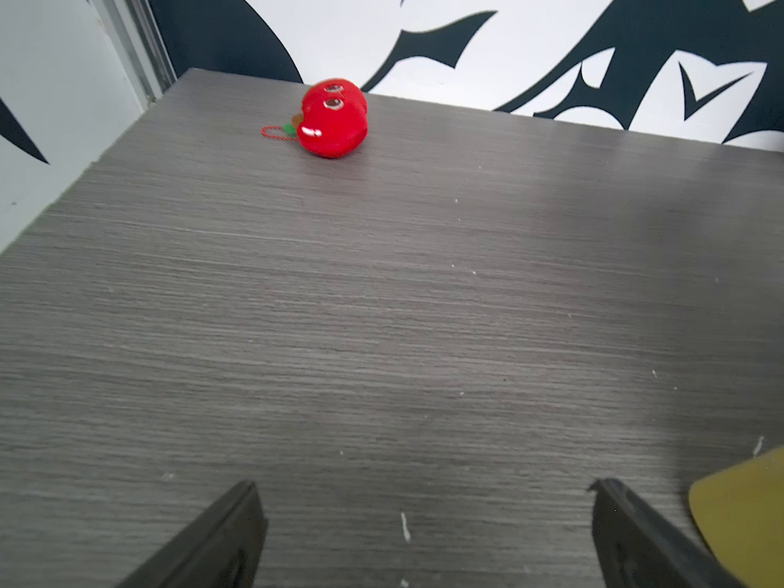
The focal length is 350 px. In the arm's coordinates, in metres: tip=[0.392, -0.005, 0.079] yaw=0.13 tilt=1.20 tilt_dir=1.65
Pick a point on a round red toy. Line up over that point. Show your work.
Round red toy: pixel (333, 127)
Where the gripper would land: (403, 546)
Offset right in the image ≈ -0.065 m
Offset up in the image ≈ 0.257 m
Image right, in the arm's axes = (cos(yaw), sin(yaw)) = (cos(0.13), sin(0.13)) = (0.992, 0.130)
Image up, in the arm's axes = (-sin(yaw), cos(yaw)) = (-0.130, 0.992)
Move = offset right × image right + offset up × image up = -0.065 × (0.992, 0.130) + 0.257 × (-0.130, 0.992) = (-0.098, 0.246) m
New position = tip + move = (0.392, -0.005) + (-0.098, 0.246) = (0.294, 0.241) m
Length of the move = √((-0.098)² + 0.246²) = 0.265 m
Lined up before the move (within 0.02 m)? 0.265 ≥ 0.02, so no
